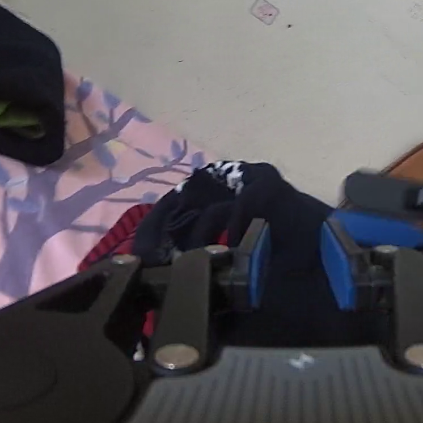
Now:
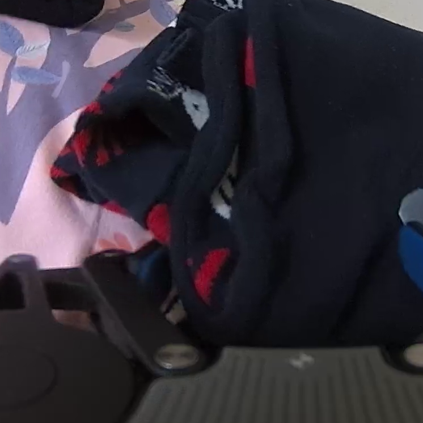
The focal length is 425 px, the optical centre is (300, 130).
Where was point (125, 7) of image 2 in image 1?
[74, 147]
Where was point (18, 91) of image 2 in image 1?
[14, 217]
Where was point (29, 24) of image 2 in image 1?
[10, 161]
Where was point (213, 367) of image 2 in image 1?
on the gripper
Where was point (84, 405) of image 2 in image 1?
on the gripper
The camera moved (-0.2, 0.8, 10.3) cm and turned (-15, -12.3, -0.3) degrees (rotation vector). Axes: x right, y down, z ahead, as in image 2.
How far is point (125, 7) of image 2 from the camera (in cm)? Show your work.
Same point in image 1: (74, 147)
Lens distortion: too large to triangulate
Depth ≈ 28.6 cm
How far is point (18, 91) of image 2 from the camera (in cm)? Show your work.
Same point in image 1: (14, 217)
Lens distortion: too large to triangulate
Depth ≈ 16.4 cm
